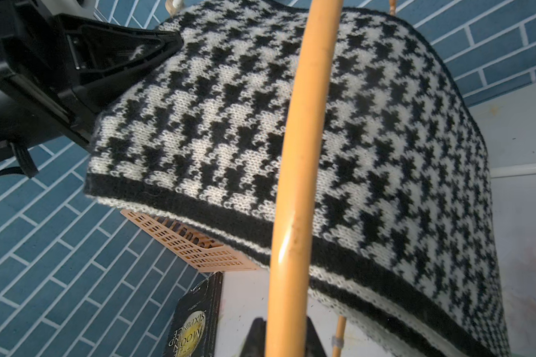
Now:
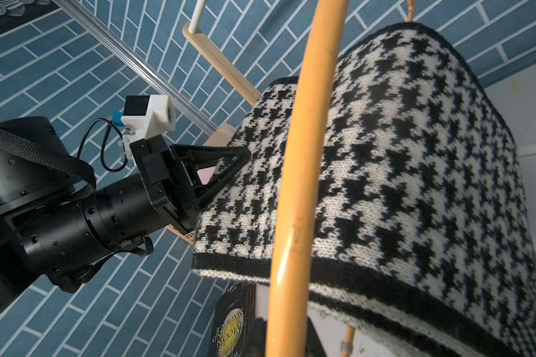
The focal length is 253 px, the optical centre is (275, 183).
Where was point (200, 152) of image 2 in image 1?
moved
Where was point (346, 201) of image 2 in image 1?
moved
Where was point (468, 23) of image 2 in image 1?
[455, 43]
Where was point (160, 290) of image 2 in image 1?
[114, 286]
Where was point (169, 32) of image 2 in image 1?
[152, 7]
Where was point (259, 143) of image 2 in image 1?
moved
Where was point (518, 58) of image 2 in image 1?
[496, 84]
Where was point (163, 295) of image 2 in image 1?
[117, 292]
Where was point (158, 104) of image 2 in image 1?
moved
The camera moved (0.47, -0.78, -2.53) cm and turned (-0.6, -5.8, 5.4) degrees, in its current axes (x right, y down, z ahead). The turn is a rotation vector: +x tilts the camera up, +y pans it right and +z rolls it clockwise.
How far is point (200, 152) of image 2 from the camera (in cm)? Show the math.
Same point in image 1: it moved, so can't triangulate
Depth by eye ≈ 26.0 cm
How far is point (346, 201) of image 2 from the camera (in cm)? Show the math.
Same point in image 1: it moved, so can't triangulate
Depth by eye ≈ 15.1 cm
